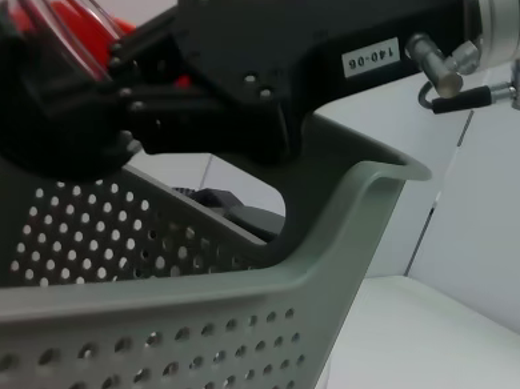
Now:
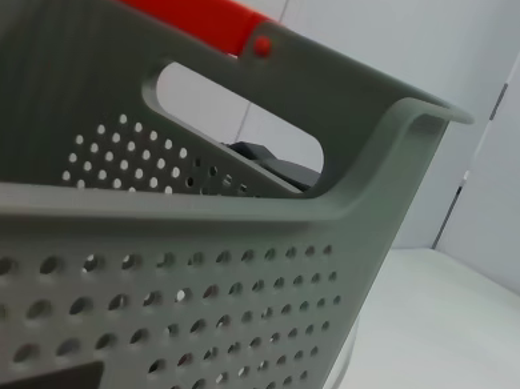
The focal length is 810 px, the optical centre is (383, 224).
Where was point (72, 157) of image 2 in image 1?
[35, 213]
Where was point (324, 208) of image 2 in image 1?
[282, 276]
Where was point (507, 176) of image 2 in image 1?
[476, 202]
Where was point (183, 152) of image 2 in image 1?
[146, 206]
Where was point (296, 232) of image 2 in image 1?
[255, 302]
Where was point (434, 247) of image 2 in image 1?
[406, 273]
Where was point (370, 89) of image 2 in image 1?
[329, 143]
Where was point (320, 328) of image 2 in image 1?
[285, 388]
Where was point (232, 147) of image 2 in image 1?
[196, 196]
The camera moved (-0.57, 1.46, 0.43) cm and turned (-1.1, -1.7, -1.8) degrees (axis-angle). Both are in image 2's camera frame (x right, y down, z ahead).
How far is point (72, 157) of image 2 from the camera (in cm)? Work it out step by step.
In image 1: (35, 213)
Lens distortion: small
With the camera's turn undone = (35, 213) rotated by (1.1, 1.7, 1.8) degrees = (64, 187)
Parallax in y = 187 - 157 = 30 px
Pixels from centre = 187 - 224 = -37 px
Depth = (focal length · move down - pixels from centre · move ahead) / parallax = (810 · 1.46 - (-37) · 0.43) / 30 = (1182.6 - (-15.91)) / 30 = 1198.51 / 30 = 40.0 cm
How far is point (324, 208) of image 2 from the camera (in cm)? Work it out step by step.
In image 1: (282, 276)
Lens distortion: small
With the camera's turn undone = (282, 276) rotated by (1.1, 1.7, 1.8) degrees = (305, 257)
Parallax in y = 257 - 208 = 49 px
Pixels from centre = 257 - 224 = 33 px
Depth = (focal length · move down - pixels from centre · move ahead) / parallax = (810 · 1.46 - 33 · 0.43) / 49 = (1182.6 - 14.19) / 49 = 1168.41 / 49 = 23.8 cm
